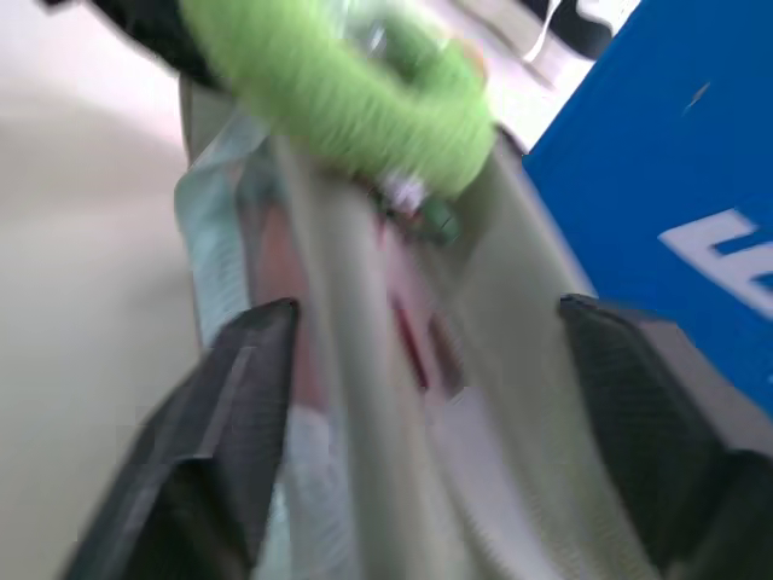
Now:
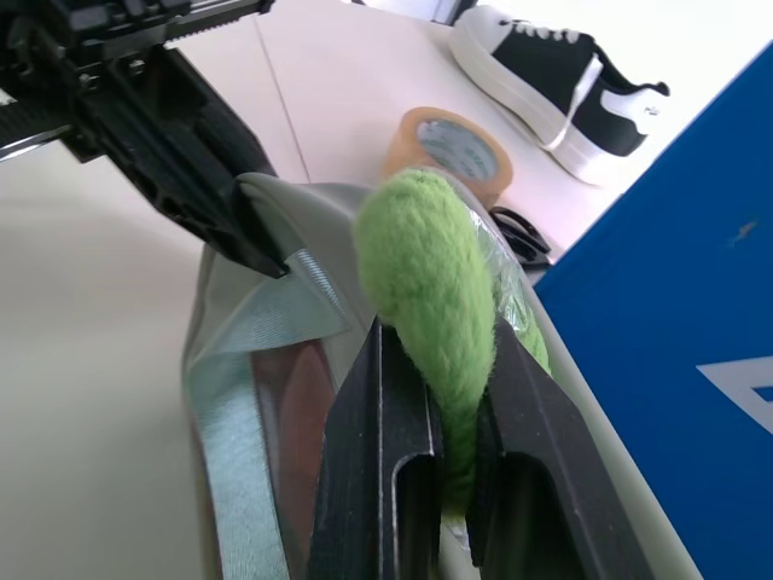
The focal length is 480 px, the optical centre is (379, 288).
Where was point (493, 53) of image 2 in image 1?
out of view
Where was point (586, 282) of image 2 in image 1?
[557, 168]
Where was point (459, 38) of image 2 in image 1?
out of view
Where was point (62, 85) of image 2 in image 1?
out of view
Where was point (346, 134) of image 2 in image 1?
hidden
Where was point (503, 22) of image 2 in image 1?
out of view
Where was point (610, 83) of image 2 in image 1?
out of view
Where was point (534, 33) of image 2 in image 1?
out of view
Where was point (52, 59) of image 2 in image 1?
out of view
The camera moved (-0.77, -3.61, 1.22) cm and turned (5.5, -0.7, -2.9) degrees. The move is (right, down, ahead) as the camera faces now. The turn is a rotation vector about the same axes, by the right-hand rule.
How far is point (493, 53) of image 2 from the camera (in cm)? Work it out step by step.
Same point in image 1: out of view, so can't triangulate
Depth ~ 52.5 cm
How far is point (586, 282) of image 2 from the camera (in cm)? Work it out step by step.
Same point in image 1: (557, 168)
Lens distortion: small
Corrected for the turn = (557, 168) rotated by (-5.5, 0.7, 2.9) degrees = (565, 225)
Disparity in y = 225 - 282 = -57 px
Pixels from centre = 225 - 288 = -63 px
Depth = (focal length * move down - pixels from centre * move ahead) / disparity = (480 * (-3.61) - (-63) * 1.22) / (-57) = (-1732.8 - (-76.86)) / (-57) = -1655.94 / (-57) = 29.1 cm
